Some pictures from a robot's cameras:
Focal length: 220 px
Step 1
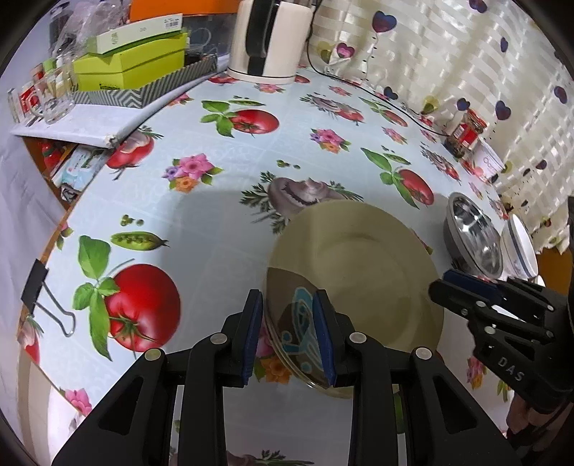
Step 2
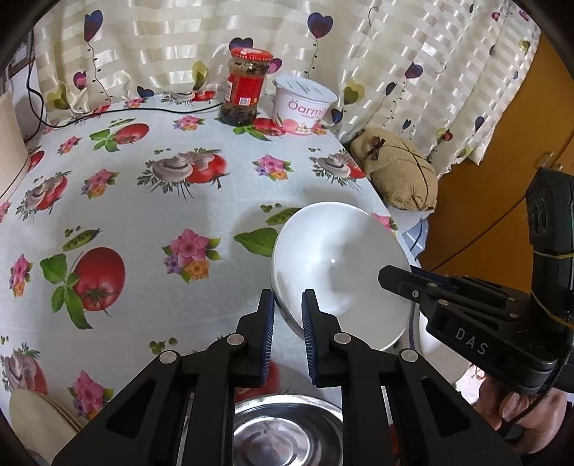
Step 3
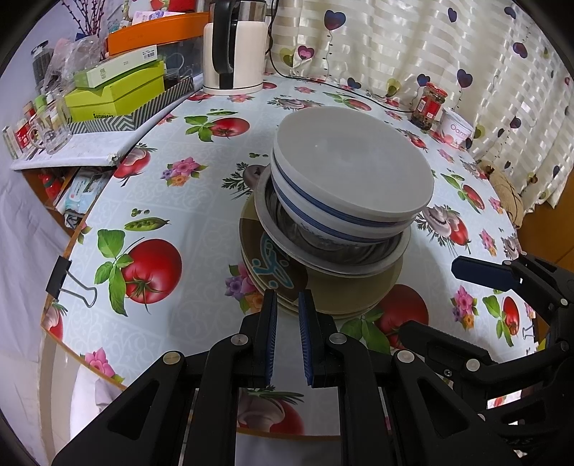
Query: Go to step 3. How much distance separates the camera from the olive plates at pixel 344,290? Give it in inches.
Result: 6.2 inches
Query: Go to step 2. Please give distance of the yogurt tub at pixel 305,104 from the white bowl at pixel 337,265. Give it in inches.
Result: 10.9 inches
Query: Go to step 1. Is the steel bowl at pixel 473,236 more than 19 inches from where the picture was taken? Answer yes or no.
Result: no
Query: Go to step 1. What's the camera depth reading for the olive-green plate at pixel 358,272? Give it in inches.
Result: 5.8 inches
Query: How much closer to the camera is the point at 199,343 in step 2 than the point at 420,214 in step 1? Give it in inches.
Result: 3.2 inches
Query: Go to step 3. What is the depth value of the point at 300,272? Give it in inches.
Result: 6.5 inches
